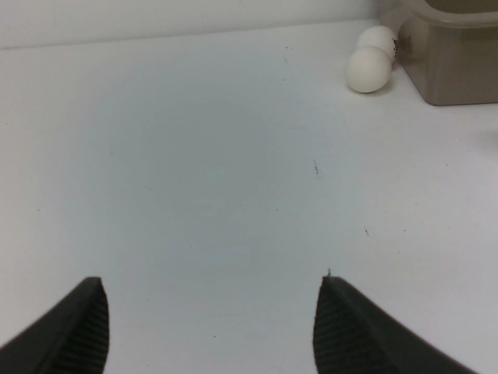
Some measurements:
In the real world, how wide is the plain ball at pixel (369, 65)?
1.5 in
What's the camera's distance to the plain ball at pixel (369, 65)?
16.0 in
